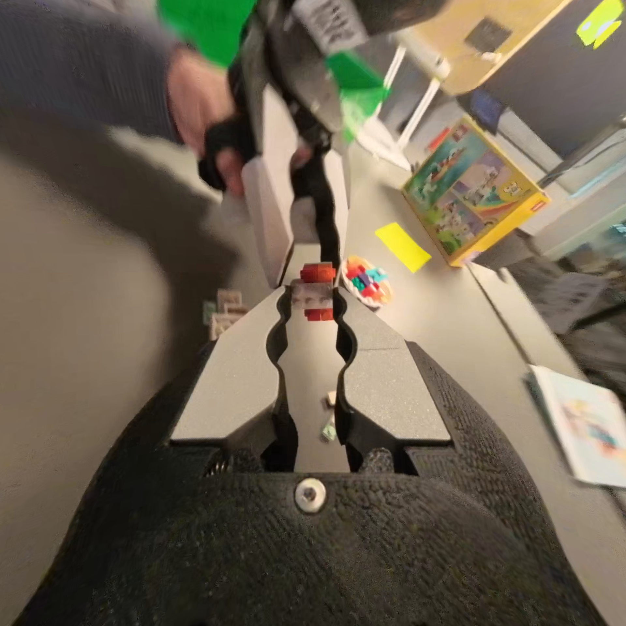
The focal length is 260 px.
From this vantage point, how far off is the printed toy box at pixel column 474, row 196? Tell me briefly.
Close to 400 mm.
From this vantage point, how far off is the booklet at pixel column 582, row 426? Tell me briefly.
Close to 323 mm.
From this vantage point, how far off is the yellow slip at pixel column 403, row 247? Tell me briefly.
Close to 388 mm.
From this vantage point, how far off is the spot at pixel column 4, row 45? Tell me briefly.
Close to 169 mm.
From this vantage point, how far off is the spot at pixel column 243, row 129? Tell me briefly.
Close to 133 mm.
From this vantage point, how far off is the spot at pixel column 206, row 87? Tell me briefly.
Close to 174 mm.
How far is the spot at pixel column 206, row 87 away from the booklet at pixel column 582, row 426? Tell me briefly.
approx 518 mm
